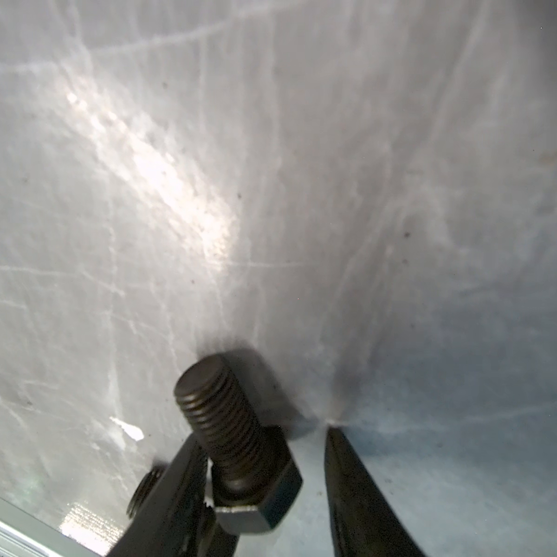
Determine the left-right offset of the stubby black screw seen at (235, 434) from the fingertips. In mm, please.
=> left 7 millimetres
